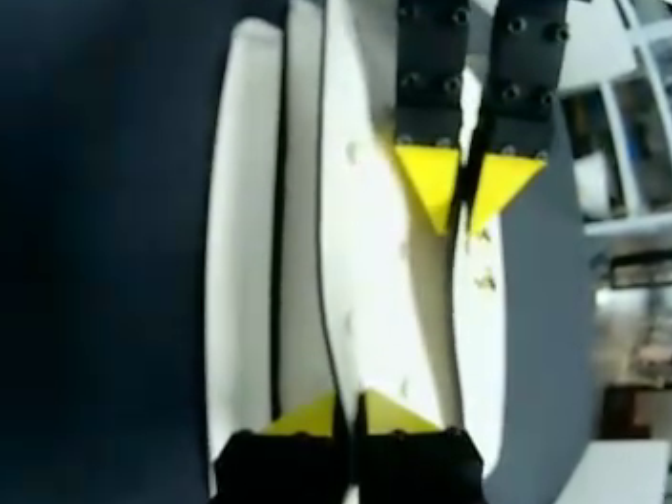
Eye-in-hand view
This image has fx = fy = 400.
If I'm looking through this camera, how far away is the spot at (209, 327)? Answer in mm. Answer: 136 millimetres.
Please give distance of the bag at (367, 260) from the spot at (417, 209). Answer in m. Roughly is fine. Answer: 0.04 metres.
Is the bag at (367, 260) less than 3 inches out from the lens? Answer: Nope.
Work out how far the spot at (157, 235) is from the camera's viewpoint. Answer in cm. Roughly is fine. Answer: 13 centimetres.
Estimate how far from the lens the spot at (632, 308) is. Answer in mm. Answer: 3224 millimetres.
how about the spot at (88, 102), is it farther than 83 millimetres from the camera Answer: Yep.
